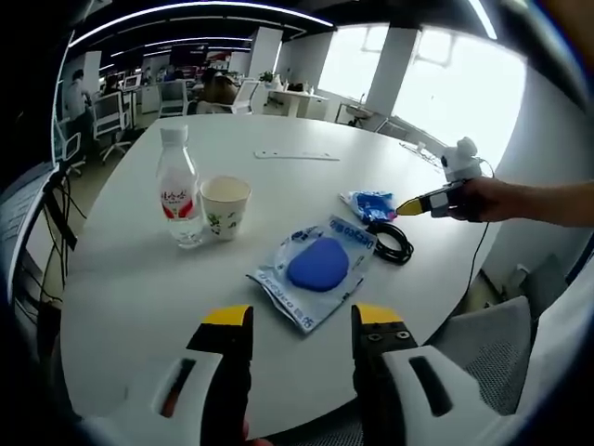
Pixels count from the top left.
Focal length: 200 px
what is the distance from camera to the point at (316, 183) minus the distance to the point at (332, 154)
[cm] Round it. -19
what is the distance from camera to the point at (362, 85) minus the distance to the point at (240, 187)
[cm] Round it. 269
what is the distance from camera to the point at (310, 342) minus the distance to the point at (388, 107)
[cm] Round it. -229
